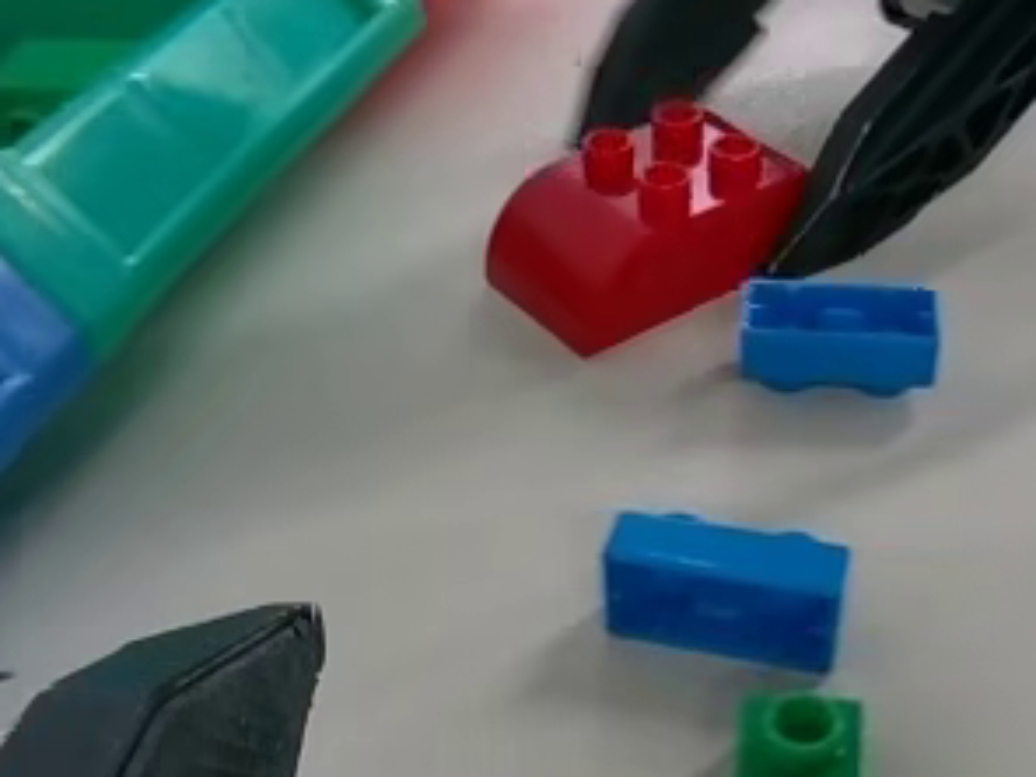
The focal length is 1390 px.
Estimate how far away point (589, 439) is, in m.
0.223
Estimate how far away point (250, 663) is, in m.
0.087
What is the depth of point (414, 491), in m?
0.216
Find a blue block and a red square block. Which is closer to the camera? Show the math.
Blue block: pixel (698, 586), depth ~ 18.7 cm
Red square block: pixel (649, 222), depth ~ 23.5 cm
Depths: 18.7 < 23.5
Closer: blue block
